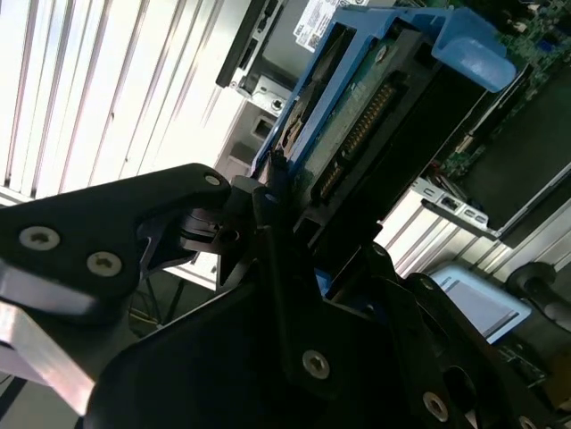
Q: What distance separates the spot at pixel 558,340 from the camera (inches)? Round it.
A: 74 in or so.
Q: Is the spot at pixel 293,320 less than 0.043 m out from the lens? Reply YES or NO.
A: NO.
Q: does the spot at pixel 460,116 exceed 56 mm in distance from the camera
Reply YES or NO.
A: YES.
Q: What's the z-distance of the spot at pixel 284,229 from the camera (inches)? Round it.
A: About 4 in.
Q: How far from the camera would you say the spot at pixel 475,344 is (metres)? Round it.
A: The spot at pixel 475,344 sits about 0.10 m away.
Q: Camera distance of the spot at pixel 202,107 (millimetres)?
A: That's 494 mm.
